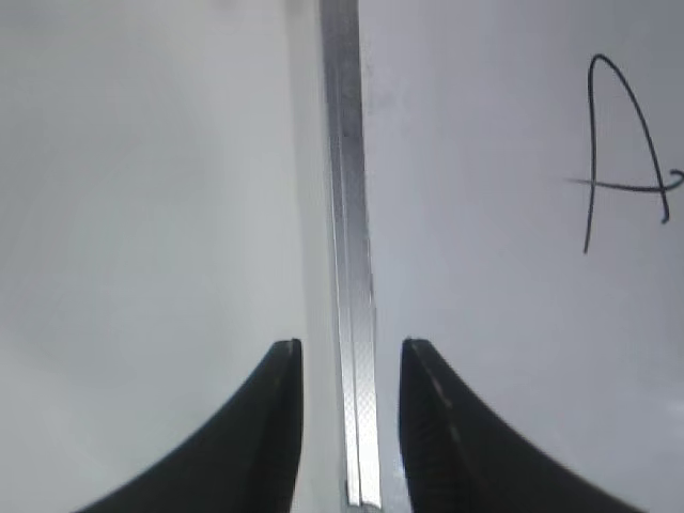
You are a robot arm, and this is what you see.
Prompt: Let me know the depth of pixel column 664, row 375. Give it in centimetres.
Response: 29.3

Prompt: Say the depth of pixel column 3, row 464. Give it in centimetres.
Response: 29.3

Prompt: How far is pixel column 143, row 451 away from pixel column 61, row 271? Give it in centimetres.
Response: 10.8

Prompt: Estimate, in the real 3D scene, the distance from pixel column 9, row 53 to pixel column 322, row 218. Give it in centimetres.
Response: 17.3

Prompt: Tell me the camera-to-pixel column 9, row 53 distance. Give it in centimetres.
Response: 26.0

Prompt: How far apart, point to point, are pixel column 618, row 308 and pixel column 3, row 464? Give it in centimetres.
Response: 34.8

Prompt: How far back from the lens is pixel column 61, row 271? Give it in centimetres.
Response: 27.7

